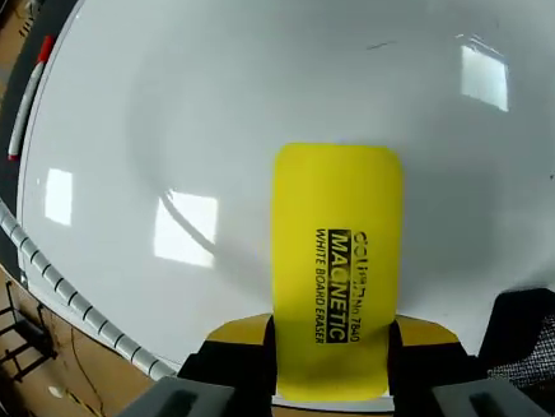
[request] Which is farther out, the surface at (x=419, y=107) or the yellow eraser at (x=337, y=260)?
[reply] The surface at (x=419, y=107)
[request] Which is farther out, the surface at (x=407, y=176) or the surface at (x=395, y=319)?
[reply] The surface at (x=407, y=176)
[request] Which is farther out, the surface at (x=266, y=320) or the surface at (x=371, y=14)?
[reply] The surface at (x=371, y=14)
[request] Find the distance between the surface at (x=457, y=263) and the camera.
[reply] 150 mm
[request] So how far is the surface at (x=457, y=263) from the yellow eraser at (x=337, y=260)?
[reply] 122 mm
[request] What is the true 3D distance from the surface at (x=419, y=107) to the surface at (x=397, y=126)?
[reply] 22 mm
